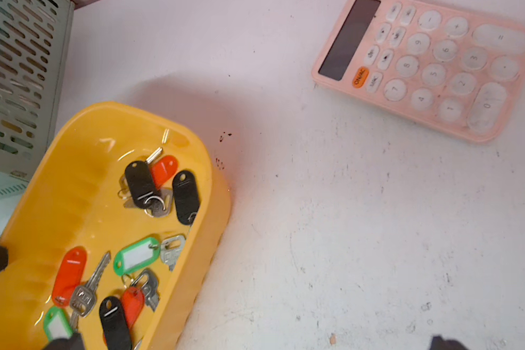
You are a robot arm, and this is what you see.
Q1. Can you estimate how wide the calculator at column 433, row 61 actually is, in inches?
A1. around 3.5 inches

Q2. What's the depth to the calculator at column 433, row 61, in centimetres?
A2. around 26.4 centimetres

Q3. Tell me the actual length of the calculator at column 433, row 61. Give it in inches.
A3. around 5.6 inches

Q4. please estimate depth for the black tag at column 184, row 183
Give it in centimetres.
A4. around 32.5 centimetres

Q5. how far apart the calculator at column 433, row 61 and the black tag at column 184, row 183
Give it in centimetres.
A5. around 22.4 centimetres

